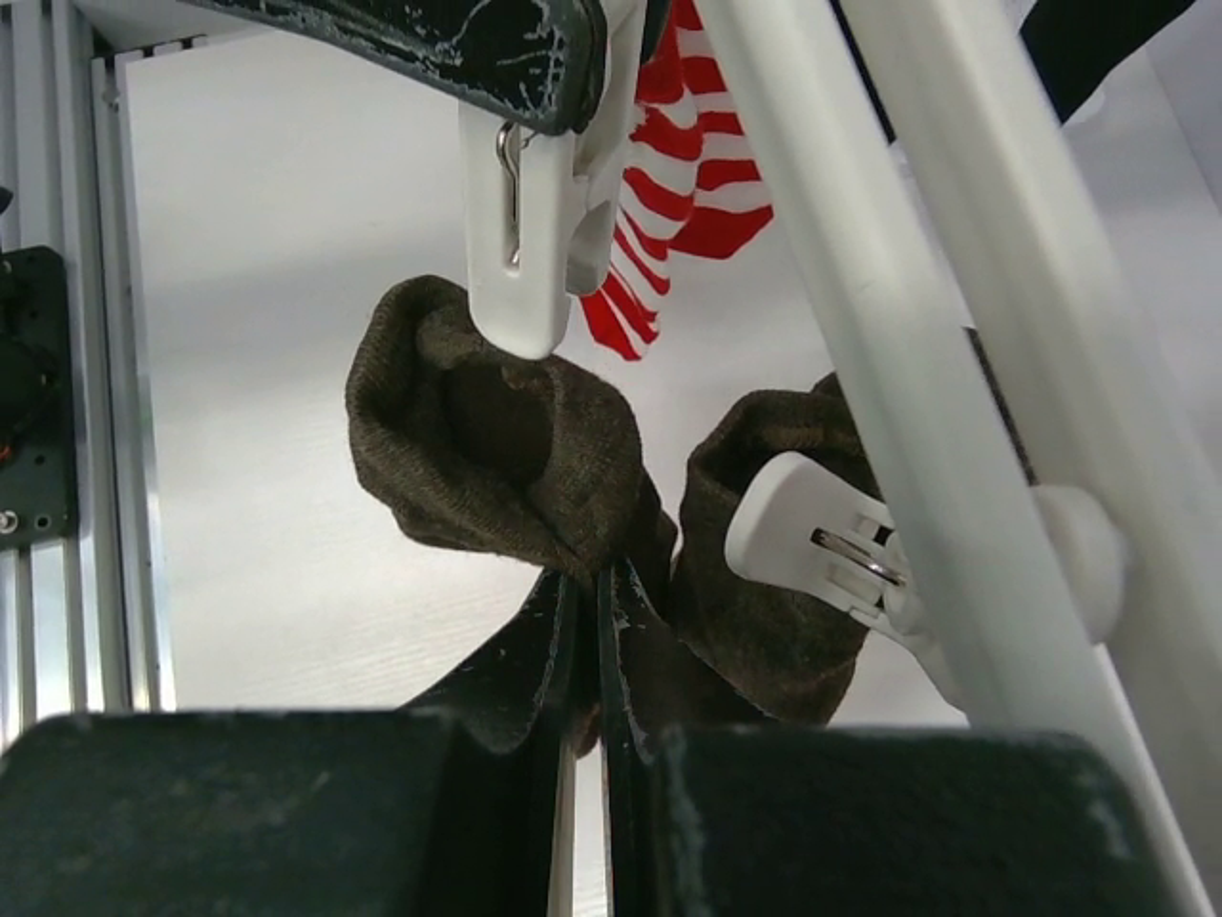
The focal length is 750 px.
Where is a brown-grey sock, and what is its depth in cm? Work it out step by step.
Location: (493, 453)
Edges: (346, 388), (642, 464)
Span in pixels = sqrt((642 - 346)^2 + (464 - 388)^2) = 306 px
Actual span ≈ 5.2 cm
Distance from the camera = focal length * actual span / span in pixels = 750 * 5.2 / 306 = 12.7 cm
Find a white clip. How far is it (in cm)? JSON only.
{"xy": [541, 195], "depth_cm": 9.3}
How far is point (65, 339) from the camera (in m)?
0.480
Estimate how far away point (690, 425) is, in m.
0.462
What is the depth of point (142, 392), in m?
0.482
